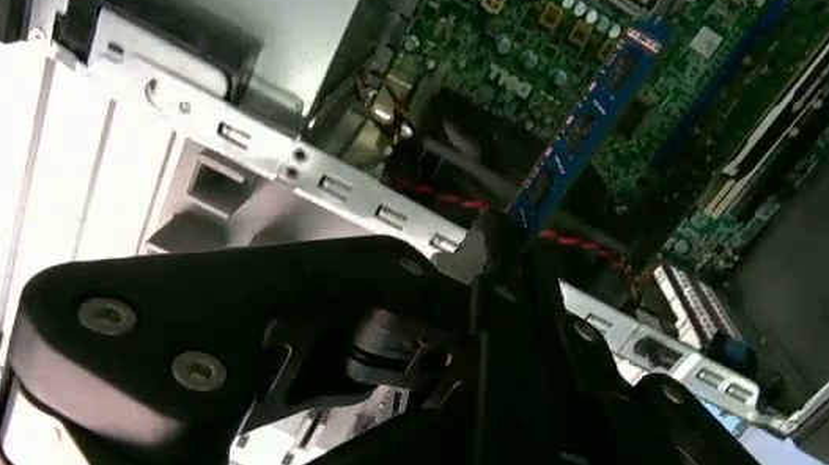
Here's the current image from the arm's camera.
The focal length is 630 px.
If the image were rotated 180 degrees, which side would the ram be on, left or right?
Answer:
left
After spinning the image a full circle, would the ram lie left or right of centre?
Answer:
right
